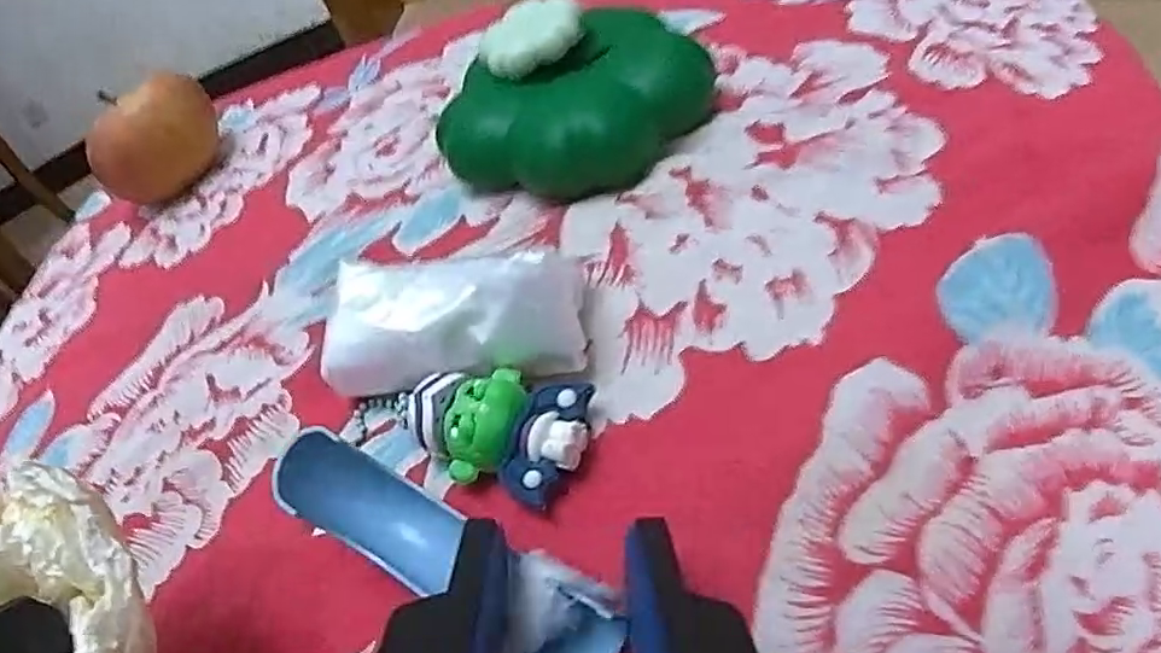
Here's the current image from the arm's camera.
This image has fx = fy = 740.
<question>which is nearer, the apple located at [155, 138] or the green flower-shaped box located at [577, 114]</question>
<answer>The green flower-shaped box, it seems.</answer>
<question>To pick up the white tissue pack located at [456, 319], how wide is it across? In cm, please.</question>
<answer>2.8 cm, roughly.</answer>
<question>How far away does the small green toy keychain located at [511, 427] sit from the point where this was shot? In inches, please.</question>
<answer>Maybe 6.4 in.</answer>
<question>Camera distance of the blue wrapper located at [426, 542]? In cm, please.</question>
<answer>The blue wrapper located at [426, 542] sits about 13.4 cm away.</answer>
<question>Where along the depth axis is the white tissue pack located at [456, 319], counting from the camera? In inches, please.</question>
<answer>6.9 in from the camera.</answer>
